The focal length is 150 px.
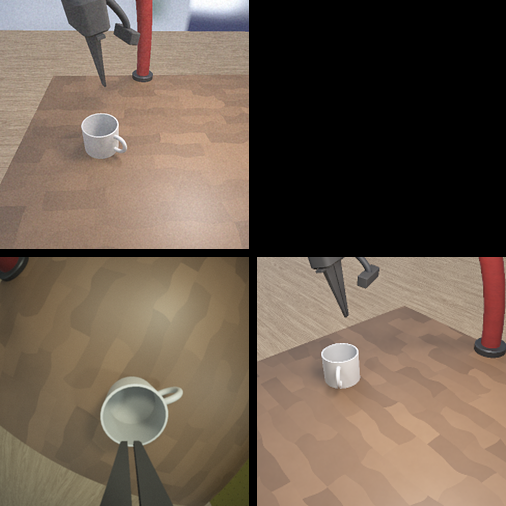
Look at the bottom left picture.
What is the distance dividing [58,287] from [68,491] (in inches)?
76.43

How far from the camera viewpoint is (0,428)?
1214 millimetres

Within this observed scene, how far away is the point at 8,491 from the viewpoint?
140.2cm

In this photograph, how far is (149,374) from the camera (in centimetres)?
26.2

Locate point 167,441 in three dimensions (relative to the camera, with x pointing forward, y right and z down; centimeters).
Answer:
(28.4, 9.1, 12.5)

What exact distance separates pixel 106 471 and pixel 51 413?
0.183m

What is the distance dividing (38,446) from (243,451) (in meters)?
0.553

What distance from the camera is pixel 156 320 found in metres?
0.248

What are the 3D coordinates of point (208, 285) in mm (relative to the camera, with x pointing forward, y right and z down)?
(235, 181, -204)

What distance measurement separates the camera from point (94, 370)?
0.260 meters

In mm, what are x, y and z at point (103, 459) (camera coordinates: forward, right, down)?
(289, -43, 168)

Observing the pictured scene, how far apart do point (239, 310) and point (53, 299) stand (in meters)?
0.399

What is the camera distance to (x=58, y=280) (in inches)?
9.08

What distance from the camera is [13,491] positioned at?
139.4 cm

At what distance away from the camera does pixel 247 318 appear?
0.244m

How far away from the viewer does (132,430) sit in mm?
244

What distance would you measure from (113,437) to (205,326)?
262mm
